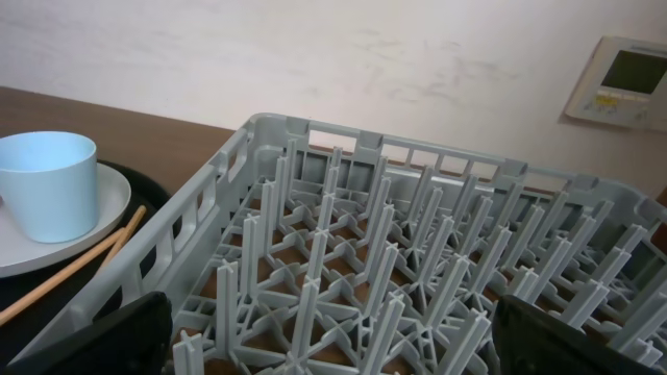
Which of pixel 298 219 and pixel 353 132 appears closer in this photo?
pixel 298 219

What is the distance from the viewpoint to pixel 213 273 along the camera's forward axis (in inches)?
12.12

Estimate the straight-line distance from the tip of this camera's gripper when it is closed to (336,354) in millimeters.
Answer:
189

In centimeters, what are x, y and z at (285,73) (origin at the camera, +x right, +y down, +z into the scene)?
(-7.7, -19.2, 57.2)

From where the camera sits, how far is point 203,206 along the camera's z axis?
293 mm

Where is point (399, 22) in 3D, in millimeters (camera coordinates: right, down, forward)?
(107, -253, 519)

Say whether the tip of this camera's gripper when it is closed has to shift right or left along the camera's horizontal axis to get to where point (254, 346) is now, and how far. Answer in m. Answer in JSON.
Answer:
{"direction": "left", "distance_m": 0.057}

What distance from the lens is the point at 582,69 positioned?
0.524 metres

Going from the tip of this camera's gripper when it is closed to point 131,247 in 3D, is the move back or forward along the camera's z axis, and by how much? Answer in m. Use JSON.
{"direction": "forward", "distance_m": 0.105}

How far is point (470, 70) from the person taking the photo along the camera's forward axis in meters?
0.542

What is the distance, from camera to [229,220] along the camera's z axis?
1.191 ft

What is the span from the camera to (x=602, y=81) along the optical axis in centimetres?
52.3

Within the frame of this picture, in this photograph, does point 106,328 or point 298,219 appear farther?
point 298,219

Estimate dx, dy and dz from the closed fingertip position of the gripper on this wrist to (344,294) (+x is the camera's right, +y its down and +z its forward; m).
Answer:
(0.013, 0.064, 0.215)

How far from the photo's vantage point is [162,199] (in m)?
0.384

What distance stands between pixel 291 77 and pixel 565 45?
43.1 centimetres

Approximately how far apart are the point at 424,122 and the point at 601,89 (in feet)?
0.900

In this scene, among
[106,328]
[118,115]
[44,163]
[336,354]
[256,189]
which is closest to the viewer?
[106,328]

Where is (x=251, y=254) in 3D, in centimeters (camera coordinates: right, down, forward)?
(-6.4, 5.5, 27.5)

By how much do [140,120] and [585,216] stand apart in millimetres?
692

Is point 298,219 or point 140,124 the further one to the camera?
point 140,124

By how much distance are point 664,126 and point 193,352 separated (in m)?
0.745

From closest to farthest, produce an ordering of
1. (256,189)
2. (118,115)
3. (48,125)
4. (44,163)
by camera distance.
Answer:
(44,163), (256,189), (48,125), (118,115)

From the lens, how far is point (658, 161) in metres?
0.582

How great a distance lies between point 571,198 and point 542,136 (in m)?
0.176

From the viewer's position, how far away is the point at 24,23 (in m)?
0.572

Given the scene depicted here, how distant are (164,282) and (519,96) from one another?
0.575 metres
